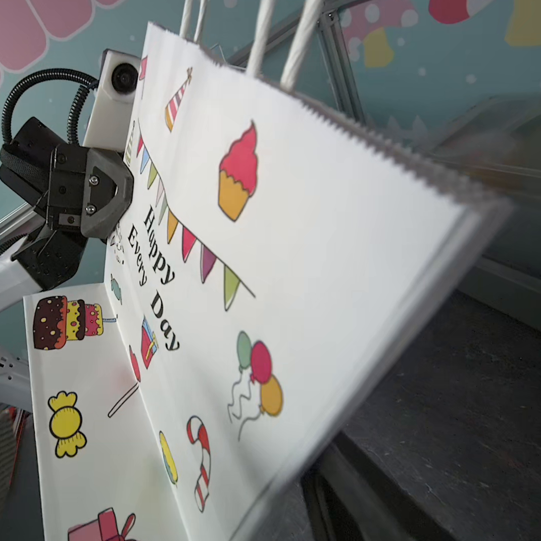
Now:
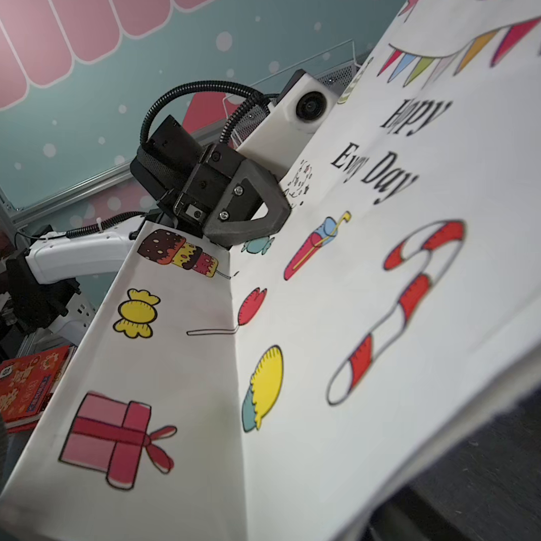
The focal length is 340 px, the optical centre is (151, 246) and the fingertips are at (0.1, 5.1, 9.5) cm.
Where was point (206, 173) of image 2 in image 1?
[60, 177]
